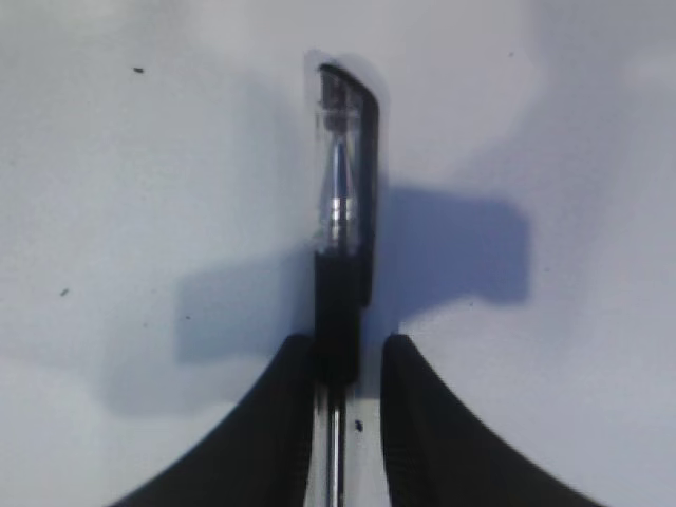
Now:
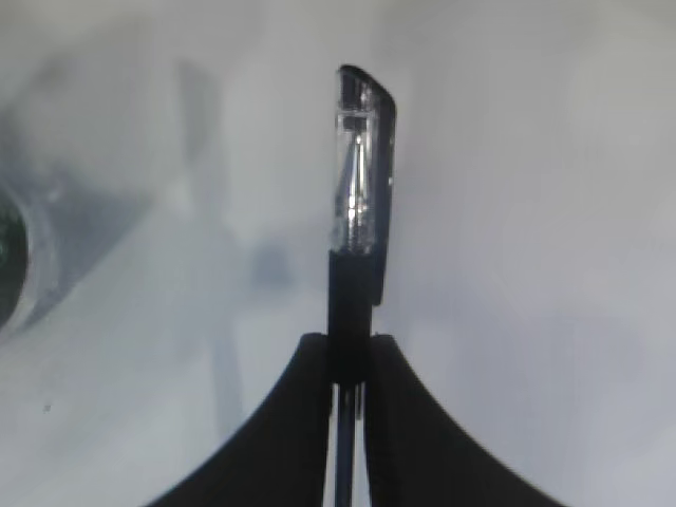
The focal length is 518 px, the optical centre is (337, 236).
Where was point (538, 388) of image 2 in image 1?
out of view
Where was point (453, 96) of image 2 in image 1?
out of view
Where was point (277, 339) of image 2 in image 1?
[543, 84]
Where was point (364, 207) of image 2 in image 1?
moved
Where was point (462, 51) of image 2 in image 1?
out of view
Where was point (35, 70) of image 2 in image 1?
out of view
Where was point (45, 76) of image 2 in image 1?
out of view
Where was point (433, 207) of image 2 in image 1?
out of view
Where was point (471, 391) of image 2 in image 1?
out of view
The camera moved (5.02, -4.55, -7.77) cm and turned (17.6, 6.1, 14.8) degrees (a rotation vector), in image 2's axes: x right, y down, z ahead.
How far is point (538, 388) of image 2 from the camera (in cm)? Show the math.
Same point in image 1: out of view, so can't triangulate
Depth by eye ≈ 21.9 cm
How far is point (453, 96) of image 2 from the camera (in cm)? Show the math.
Same point in image 1: out of view, so can't triangulate
Depth by eye ≈ 22.8 cm
